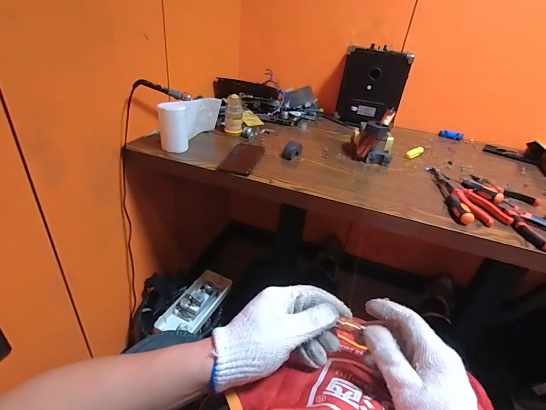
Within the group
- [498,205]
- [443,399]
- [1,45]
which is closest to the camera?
[443,399]

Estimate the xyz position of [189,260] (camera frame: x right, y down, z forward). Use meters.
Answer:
(-0.322, 0.216, 1.172)

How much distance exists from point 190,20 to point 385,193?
0.678 metres

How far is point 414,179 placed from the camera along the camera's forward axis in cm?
73.4

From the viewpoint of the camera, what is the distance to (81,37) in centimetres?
52.3

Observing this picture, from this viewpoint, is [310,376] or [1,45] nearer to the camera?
[310,376]

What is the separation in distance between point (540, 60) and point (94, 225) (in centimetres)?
134.9

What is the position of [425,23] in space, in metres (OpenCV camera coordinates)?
(0.475, -0.565, 0.943)

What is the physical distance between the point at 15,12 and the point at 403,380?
25.63 inches

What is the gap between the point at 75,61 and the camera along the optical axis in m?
0.531

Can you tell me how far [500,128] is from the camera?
104.1cm

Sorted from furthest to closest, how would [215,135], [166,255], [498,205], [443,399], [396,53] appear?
[166,255], [396,53], [215,135], [498,205], [443,399]

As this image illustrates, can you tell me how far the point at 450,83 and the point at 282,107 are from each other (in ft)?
1.924

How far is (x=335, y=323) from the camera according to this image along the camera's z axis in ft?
1.081

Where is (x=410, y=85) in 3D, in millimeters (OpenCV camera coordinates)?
(483, -418, 1061)

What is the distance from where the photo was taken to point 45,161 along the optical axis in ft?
1.815

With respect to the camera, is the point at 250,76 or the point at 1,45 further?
the point at 250,76

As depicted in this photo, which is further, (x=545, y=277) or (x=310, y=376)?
(x=545, y=277)

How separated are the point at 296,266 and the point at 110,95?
0.863 metres

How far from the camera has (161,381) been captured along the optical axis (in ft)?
0.986

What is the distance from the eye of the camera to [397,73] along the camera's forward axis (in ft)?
3.111

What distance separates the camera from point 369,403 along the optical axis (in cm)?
29.2

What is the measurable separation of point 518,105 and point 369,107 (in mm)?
483
